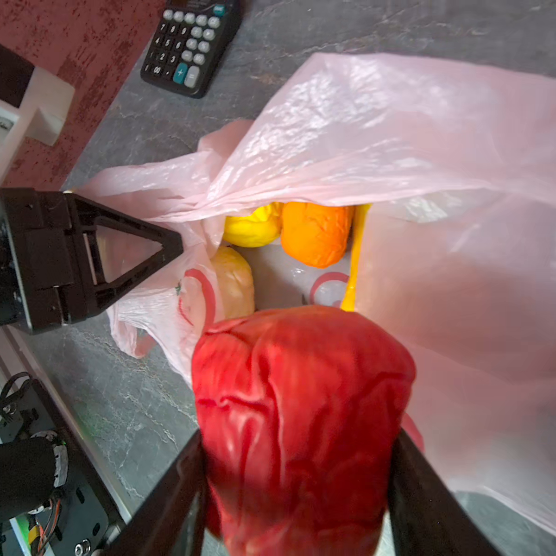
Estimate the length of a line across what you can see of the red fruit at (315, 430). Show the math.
True size ≈ 5.3 cm
Opposite edges: (200, 430), (400, 430)
Size in pixels = 400 - 200 = 200 px
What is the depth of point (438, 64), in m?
0.120
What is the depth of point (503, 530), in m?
0.190
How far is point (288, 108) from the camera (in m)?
0.155
